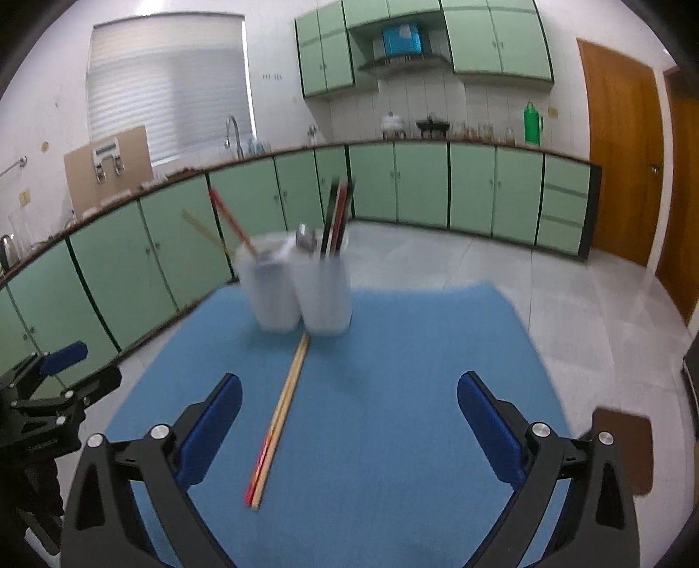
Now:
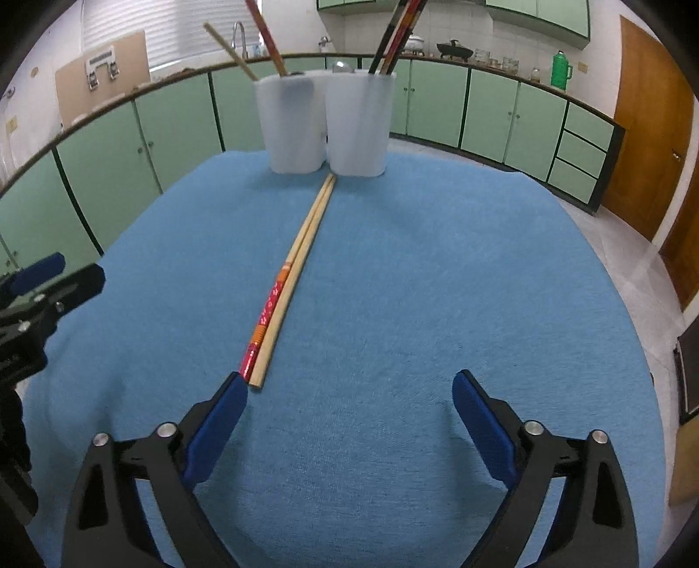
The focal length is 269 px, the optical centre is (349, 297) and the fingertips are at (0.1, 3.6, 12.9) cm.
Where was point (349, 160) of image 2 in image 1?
[318, 321]
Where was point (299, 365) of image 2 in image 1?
[287, 500]
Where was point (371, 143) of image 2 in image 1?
[333, 309]
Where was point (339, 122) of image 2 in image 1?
[305, 295]
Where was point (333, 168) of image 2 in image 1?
[307, 327]
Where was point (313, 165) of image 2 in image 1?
[292, 323]
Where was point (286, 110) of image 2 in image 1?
[263, 285]
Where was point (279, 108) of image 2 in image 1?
[257, 285]
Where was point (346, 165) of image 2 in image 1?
[317, 325]
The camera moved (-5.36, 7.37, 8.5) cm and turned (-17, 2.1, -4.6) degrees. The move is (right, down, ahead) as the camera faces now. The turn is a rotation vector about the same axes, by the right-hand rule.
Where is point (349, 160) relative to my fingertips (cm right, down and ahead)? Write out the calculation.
Match in image 1: (318, 321)
Lens distortion: too large to triangulate
Depth ≈ 27.1 cm
Right of the camera ≈ 0.0 cm
Down from the camera ≈ -15.2 cm
From the fingertips = (right, down, depth) − fingertips = (0.0, -15.2, 27.1) − (0.1, 3.6, 12.9) = (-0.1, -18.8, 14.2) cm
Would closing now pinch that exact spot? no
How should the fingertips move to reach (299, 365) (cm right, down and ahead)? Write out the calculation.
Match in image 1: (287, 500)
Lens distortion: too large to triangulate
Depth ≈ 13.6 cm
Right of the camera ≈ -2.7 cm
Down from the camera ≈ 3.6 cm
From the fingertips = (right, down, depth) − fingertips = (-2.7, 3.6, 13.6) − (0.1, 3.6, 12.9) = (-2.8, 0.0, 0.7) cm
Would closing now pinch that exact spot? maybe
